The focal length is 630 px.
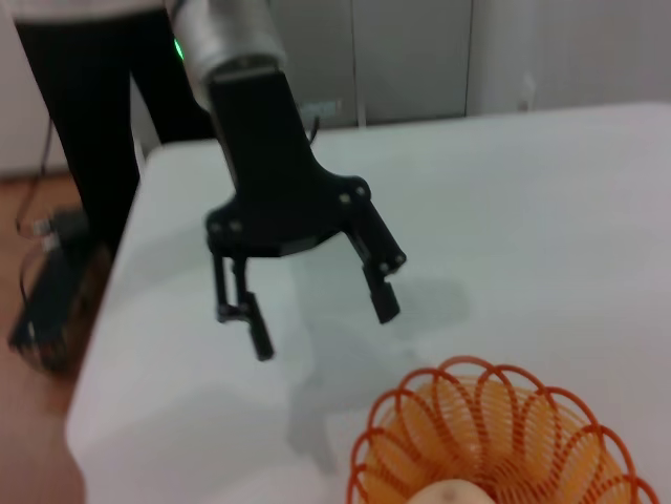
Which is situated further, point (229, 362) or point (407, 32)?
point (407, 32)

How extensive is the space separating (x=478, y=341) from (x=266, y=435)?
6.59 inches

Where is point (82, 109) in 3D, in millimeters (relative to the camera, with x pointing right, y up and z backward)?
(-509, 281, -1252)

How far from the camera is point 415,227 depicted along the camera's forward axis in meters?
0.581

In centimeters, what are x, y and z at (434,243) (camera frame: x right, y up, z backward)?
(8.1, 0.9, -56.2)

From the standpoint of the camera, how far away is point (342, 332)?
47.8cm

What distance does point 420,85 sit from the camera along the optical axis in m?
1.724

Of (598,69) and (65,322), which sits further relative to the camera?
(65,322)

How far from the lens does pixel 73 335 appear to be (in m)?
1.477

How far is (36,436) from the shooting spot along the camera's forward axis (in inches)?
51.94

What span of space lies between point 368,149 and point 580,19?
0.557m

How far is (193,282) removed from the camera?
1.735ft

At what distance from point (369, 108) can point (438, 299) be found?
1325 millimetres

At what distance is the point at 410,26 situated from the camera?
1625 mm

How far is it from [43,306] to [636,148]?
51.16 inches

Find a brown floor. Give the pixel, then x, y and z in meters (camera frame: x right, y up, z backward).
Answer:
(41, 461), at (-0.596, -0.411, -1.268)

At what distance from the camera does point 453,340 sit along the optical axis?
1.534 ft

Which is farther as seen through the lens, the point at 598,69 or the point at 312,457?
the point at 598,69
